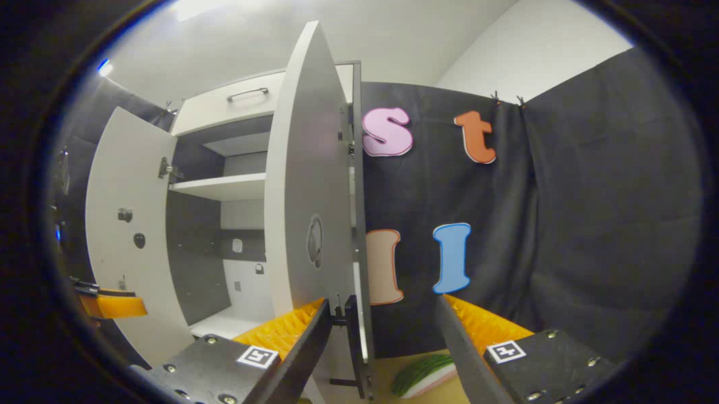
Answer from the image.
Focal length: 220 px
what is distance between point (x=563, y=261) and point (x=194, y=161)
Measure in centimeters. Answer: about 138.3 cm
Could you estimate how far point (x=194, y=161) is from the camera, in centimeters? Answer: about 51.3 cm
So how far away from us is point (x=563, y=261) in this picture, in centimeters? Answer: about 56.3 cm
Do you think point (x=246, y=337) or point (x=420, y=254) is closer to the camera? Answer: point (x=246, y=337)
If you stretched a string from point (x=438, y=113) straight to point (x=413, y=343), how long would it be, in centimeters? Answer: about 114.1 cm
depth from camera for point (x=438, y=113)
Measure in centimeters. Answer: about 81.3 cm
